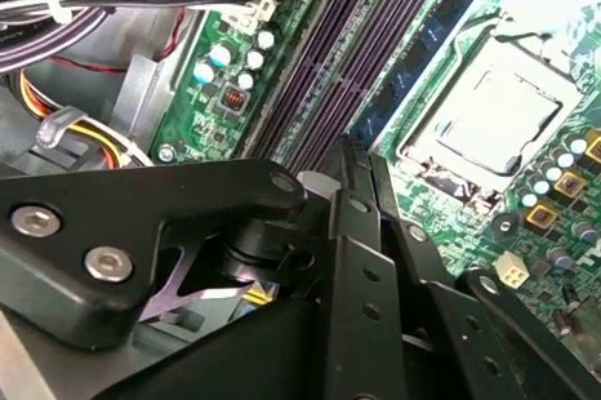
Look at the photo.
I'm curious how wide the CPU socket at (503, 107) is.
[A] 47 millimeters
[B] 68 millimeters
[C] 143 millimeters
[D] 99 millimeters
[A]
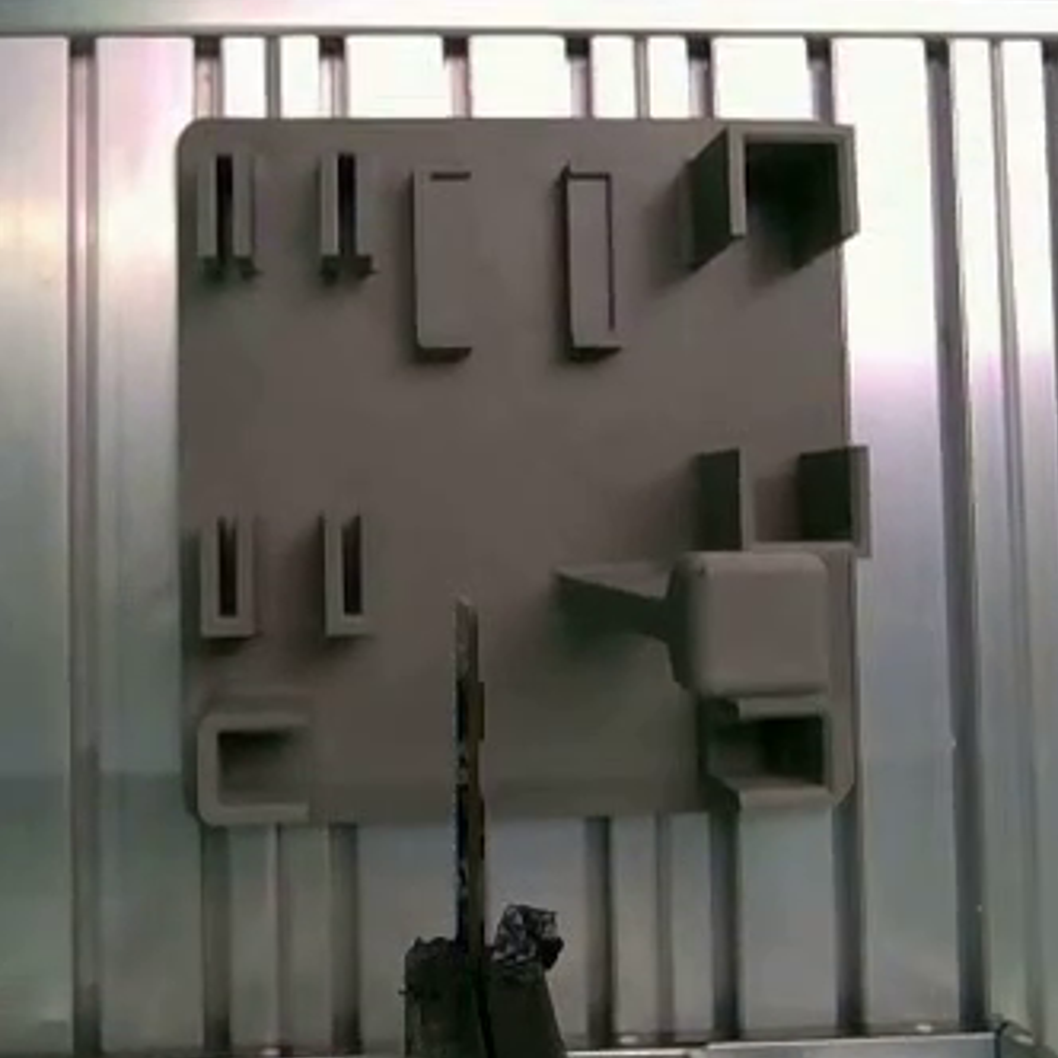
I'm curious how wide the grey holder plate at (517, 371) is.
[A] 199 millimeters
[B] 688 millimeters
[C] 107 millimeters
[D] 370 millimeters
[A]
